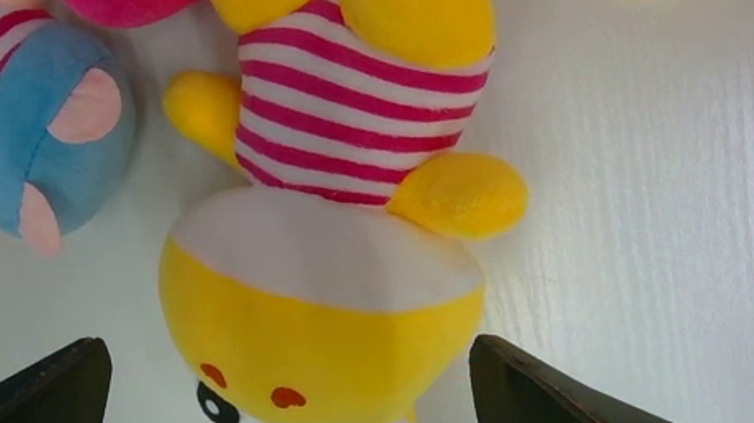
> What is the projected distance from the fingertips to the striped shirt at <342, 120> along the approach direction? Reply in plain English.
About 8.5 centimeters along the axis.
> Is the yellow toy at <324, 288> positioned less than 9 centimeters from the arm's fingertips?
Yes
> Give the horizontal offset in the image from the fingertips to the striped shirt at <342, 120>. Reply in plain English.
Approximately 1.7 centimeters to the right.
